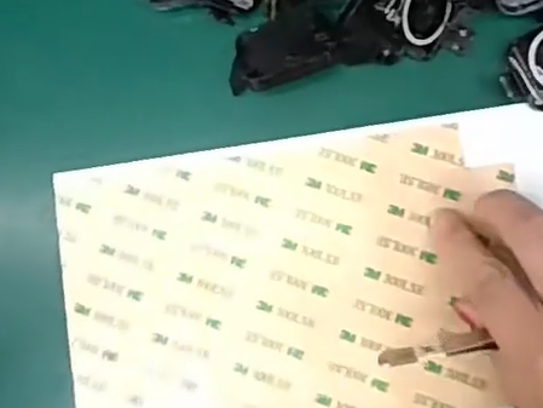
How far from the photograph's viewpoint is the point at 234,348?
0.322 m

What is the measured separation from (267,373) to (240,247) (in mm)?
54

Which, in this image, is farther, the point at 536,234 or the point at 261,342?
the point at 261,342

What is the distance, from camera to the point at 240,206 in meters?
0.322

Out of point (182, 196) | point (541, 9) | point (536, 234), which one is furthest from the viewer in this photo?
point (182, 196)

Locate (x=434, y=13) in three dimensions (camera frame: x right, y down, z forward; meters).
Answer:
(0.069, -0.081, 0.303)

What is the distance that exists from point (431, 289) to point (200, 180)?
11.0cm

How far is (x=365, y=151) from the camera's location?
31.4 centimetres

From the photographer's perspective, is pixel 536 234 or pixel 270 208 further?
pixel 270 208

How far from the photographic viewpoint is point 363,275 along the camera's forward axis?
31.3 centimetres

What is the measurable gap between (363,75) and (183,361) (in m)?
0.148

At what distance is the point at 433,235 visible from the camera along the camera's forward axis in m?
0.311

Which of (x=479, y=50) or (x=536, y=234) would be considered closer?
(x=536, y=234)

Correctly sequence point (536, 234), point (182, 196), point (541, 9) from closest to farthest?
point (536, 234) < point (541, 9) < point (182, 196)

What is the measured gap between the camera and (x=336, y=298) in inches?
12.38

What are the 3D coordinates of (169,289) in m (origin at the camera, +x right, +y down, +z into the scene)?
(-0.044, 0.037, 0.326)

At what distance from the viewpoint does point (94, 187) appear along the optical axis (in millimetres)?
332

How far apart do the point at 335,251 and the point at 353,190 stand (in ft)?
0.088

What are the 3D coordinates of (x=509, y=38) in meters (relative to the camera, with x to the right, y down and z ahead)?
(0.101, -0.070, 0.302)

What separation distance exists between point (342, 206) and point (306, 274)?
0.033 meters

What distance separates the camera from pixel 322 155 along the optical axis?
1.037 feet

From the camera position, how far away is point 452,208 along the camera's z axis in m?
0.310

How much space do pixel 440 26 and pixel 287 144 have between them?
0.083 metres
